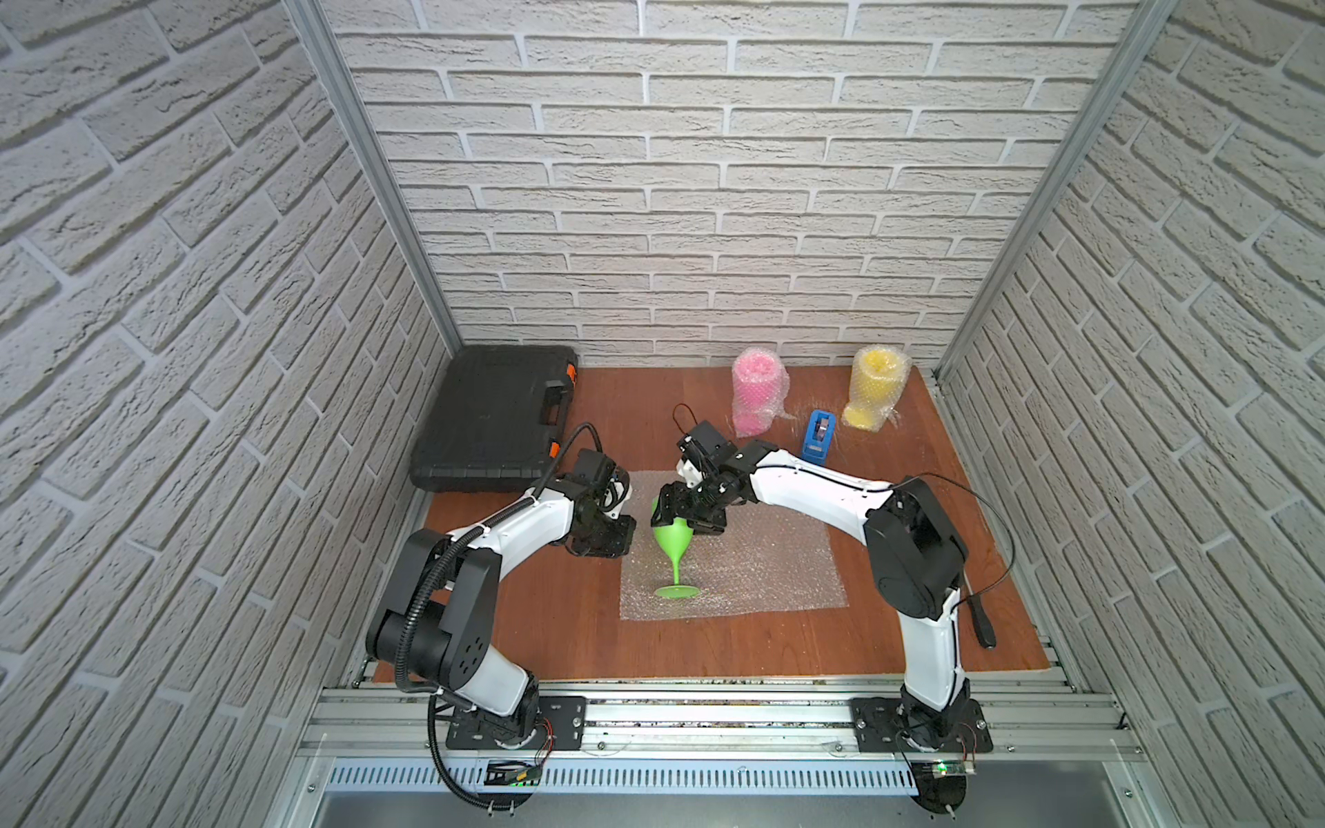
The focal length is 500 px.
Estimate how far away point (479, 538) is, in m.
0.51
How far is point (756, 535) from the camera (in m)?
0.95
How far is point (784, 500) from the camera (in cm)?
62.6
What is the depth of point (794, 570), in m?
0.91
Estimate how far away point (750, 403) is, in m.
1.02
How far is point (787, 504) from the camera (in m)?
0.63
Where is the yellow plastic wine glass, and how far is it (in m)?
(874, 384), 0.992 m
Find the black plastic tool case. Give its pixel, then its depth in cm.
(493, 421), 103.0 cm
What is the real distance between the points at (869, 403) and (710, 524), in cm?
45.3
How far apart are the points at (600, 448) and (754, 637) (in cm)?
41.1
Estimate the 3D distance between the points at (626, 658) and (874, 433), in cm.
69.2
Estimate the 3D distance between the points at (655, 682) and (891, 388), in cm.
69.5
